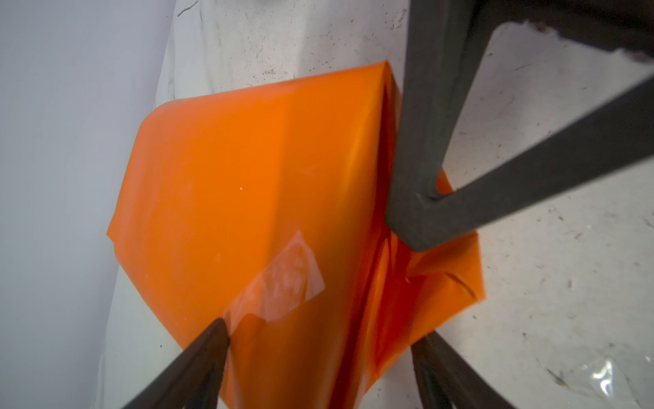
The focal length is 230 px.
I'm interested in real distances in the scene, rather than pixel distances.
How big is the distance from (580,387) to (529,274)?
0.135 feet

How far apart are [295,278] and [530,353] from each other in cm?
10.8

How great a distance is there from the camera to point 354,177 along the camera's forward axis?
8.2 centimetres

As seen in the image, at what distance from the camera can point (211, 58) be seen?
307mm

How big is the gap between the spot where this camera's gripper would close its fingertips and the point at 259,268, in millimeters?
35

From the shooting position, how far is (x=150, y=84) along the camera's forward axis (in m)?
0.41

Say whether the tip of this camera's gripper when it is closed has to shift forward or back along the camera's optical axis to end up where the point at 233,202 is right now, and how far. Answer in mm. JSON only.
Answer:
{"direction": "forward", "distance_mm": 22}

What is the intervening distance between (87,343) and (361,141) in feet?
1.81

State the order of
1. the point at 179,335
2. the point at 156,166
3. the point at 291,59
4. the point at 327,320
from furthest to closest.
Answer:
the point at 291,59
the point at 156,166
the point at 179,335
the point at 327,320

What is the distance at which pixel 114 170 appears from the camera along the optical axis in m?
0.38

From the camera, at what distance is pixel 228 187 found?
12.0 centimetres

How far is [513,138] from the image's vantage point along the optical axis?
11.5cm

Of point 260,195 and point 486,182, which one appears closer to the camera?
point 486,182

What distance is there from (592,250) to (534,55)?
8.9cm

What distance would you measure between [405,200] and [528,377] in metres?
0.10

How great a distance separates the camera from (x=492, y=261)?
0.368 feet

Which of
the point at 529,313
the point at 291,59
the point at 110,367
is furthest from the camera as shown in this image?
the point at 110,367

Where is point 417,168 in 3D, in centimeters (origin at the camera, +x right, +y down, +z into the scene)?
(2.7, -0.9, 6.3)

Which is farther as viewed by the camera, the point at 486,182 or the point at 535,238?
the point at 535,238

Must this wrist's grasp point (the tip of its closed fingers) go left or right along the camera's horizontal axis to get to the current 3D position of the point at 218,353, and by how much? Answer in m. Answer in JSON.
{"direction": "left", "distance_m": 0.038}

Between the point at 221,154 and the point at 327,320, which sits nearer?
the point at 327,320

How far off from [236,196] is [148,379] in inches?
12.30

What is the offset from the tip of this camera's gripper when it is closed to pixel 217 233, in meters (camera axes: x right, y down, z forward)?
(-0.053, -0.035, 0.026)

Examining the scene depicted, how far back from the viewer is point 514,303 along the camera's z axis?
0.11 m

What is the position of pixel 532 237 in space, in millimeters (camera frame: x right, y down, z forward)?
(97, 15, 105)

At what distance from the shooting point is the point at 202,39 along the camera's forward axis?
0.33m

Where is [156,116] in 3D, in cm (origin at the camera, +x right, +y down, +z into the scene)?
(-14.5, -7.0, 20.3)
